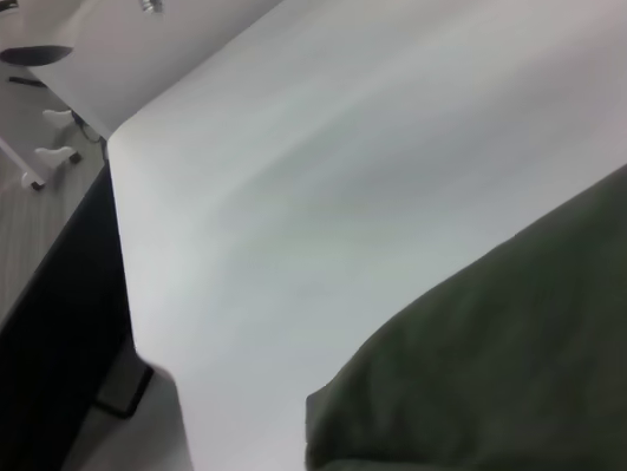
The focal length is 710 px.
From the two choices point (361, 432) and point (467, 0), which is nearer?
point (361, 432)

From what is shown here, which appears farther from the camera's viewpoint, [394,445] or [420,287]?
[420,287]

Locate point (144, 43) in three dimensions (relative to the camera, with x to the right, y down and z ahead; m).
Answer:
(-0.186, -0.212, 0.794)

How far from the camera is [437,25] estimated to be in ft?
1.831

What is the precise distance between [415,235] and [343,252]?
0.046 meters

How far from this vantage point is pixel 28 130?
3.257 metres

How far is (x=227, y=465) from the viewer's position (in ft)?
1.138

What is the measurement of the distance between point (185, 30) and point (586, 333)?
64.6 cm

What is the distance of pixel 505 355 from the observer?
10.73 inches

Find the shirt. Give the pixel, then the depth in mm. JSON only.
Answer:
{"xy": [501, 419], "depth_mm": 258}

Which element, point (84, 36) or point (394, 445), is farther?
point (84, 36)

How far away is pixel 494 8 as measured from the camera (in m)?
0.527

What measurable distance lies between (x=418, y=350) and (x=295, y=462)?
0.083m

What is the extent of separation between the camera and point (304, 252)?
44.0 cm

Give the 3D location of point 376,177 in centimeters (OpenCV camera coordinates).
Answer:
(4.0, -3.7, 45.6)

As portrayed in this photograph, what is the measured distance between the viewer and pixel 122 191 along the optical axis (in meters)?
0.659

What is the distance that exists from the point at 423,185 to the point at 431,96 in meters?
0.094

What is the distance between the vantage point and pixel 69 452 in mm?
764
